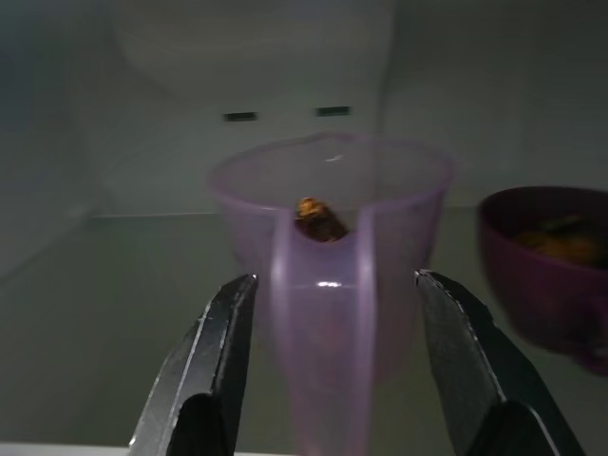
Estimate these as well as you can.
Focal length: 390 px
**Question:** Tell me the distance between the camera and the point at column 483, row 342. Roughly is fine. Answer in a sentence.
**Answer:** The range from the camera to the point at column 483, row 342 is 7 centimetres.

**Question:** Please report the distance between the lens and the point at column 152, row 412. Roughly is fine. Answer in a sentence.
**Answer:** In this image, the depth of the point at column 152, row 412 is roughly 6 centimetres.

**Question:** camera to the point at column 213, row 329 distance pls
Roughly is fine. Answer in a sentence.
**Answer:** Along the camera's viewing axis, the point at column 213, row 329 is 8 centimetres out.

